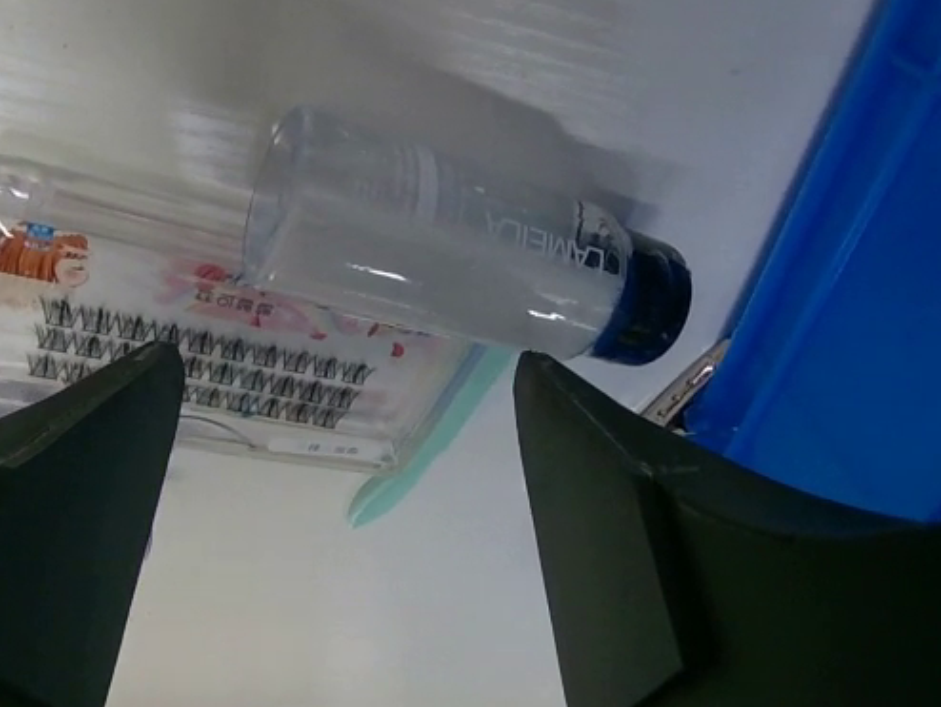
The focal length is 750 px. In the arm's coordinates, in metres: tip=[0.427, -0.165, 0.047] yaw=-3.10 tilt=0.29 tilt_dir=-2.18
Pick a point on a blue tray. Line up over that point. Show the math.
Blue tray: at (840, 395)
Where the gripper would land: (324, 269)
Error right in the image ≈ 0.113 m
Error up in the image ≈ -0.020 m
Image right, in the arm's axes = (cos(yaw), sin(yaw)) = (cos(-3.10), sin(-3.10)) = (-0.999, -0.042)
Image up, in the arm's axes = (-sin(yaw), cos(yaw)) = (0.042, -0.999)
Move = error right × image right + error up × image up = 0.113 × (-0.999, -0.042) + (-0.020) × (0.042, -0.999) = (-0.114, 0.015) m
Target = tip + move = (0.427, -0.165) + (-0.114, 0.015) = (0.313, -0.150) m
Distance to move = √((-0.114)² + 0.015²) = 0.115 m
Lined up already (within 0.02 m)? 0.115 ≥ 0.02, so no
